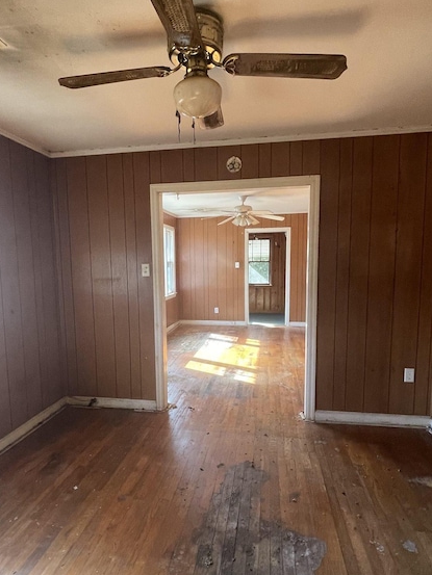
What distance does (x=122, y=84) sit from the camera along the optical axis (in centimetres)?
208

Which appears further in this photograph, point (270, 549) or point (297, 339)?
point (297, 339)

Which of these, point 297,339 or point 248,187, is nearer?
point 248,187

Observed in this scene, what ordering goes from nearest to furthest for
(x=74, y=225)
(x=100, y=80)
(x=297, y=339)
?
(x=100, y=80) → (x=74, y=225) → (x=297, y=339)

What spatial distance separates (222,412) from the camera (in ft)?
11.0

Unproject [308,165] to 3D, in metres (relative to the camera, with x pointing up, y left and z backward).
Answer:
(1.00, -0.77, -3.06)

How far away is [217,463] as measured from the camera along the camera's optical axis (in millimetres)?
2501

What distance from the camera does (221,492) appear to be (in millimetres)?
2168

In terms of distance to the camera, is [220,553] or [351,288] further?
[351,288]

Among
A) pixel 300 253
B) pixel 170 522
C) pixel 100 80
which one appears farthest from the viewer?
pixel 300 253

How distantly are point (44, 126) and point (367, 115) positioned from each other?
2376 mm

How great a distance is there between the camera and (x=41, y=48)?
1.74m

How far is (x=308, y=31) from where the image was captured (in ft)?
5.50

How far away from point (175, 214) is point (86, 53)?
17.9 ft

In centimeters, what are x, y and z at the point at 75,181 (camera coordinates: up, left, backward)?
(97, 131, -335)

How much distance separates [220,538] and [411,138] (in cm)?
310

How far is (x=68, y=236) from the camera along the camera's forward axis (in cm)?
340

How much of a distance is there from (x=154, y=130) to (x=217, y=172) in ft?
2.07

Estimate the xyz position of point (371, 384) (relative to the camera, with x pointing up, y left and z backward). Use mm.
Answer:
(-849, -1335, -3081)

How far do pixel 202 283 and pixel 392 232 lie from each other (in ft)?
16.6

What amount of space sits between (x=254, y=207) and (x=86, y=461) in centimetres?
525

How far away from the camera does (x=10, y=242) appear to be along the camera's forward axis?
2.85 metres

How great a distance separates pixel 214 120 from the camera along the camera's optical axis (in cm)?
194
